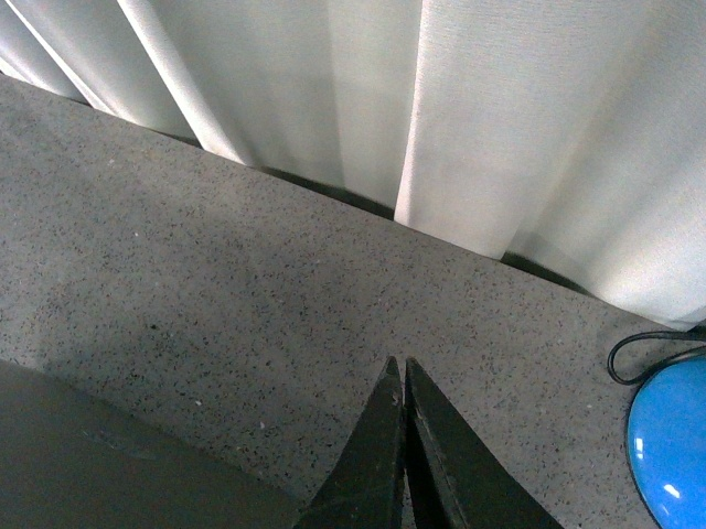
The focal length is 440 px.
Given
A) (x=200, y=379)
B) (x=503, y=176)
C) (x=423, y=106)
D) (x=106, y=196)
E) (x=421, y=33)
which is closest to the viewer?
(x=421, y=33)

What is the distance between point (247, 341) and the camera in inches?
12.74

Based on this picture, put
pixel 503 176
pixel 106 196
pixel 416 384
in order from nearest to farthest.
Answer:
pixel 416 384 < pixel 503 176 < pixel 106 196

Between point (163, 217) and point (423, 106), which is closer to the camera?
point (423, 106)

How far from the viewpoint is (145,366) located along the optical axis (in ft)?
1.04

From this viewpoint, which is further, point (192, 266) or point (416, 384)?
point (192, 266)

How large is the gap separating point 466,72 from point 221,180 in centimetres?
25.0

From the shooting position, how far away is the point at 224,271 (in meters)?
0.35

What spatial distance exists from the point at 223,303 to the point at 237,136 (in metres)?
0.15

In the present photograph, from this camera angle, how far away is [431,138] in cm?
25.6

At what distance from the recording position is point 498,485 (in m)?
0.06

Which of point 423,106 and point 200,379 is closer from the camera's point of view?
point 423,106

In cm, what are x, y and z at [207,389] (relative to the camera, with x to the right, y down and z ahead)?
(-10.3, 8.4, 30.8)

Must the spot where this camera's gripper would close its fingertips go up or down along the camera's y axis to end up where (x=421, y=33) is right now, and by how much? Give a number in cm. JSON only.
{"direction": "up", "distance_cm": 13.1}

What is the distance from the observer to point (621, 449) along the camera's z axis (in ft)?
0.93

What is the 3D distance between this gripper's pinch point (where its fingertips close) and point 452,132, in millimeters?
182

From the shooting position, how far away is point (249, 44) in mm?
300

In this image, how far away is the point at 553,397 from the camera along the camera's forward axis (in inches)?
11.79

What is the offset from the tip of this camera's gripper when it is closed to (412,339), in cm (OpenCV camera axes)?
(3.5, 2.9, 22.0)

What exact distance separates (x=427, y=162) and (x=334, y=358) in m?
0.15

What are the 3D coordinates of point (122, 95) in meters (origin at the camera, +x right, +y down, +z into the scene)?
(-0.208, -0.158, 0.392)

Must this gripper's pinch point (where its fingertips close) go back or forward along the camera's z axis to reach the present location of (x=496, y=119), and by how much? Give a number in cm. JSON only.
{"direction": "forward", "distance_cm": 12.5}

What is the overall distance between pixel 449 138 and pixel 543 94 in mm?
58

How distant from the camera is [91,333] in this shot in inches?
13.00

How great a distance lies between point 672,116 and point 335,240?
0.754ft

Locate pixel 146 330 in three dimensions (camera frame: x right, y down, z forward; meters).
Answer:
(-0.157, 0.045, 0.330)

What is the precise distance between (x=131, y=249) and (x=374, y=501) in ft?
1.17
